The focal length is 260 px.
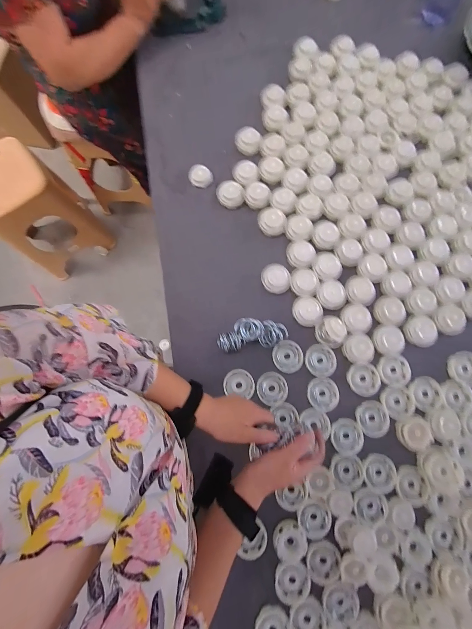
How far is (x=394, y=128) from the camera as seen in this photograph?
25.05 inches

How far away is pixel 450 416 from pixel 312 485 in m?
0.291

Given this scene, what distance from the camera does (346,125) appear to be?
63.7 cm

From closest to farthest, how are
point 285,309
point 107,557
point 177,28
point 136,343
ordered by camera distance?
point 107,557, point 136,343, point 285,309, point 177,28

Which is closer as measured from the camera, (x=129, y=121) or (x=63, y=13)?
(x=63, y=13)

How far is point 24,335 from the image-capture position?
228 millimetres

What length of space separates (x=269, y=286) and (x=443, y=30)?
3.054 feet

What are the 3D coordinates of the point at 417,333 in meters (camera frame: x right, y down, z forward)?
(0.359, 0.037, 0.522)

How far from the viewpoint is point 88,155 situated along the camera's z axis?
3.171 ft

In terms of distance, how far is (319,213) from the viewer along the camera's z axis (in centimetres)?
59.3

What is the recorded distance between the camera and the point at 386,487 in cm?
47.4

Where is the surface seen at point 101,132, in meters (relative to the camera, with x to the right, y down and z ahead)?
(-0.433, -0.585, 0.846)

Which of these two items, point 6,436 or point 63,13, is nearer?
point 6,436

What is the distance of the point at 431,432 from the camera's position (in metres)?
0.490

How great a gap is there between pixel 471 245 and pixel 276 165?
46.3 centimetres

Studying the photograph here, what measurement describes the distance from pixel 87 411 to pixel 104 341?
102 millimetres

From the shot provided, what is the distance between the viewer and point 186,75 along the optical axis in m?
0.721

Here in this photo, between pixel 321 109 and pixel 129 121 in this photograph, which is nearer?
pixel 321 109

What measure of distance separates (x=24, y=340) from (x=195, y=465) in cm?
47.6

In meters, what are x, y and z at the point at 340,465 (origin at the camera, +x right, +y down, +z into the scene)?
(0.194, 0.282, 0.491)

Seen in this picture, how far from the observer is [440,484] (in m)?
0.465

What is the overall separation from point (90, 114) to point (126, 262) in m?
0.587

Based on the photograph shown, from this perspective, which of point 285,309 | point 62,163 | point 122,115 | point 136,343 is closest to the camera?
point 136,343
